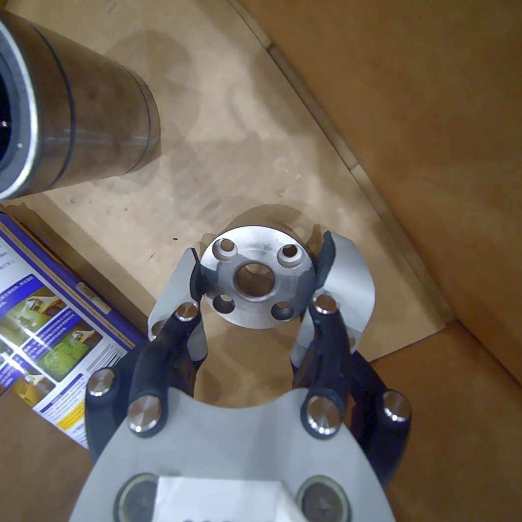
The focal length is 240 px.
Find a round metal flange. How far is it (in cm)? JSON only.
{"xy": [259, 276], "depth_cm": 11.3}
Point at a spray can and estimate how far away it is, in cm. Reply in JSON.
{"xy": [8, 303], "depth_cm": 11.0}
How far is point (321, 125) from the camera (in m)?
0.104
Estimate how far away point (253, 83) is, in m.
0.102
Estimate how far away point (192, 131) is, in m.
0.113
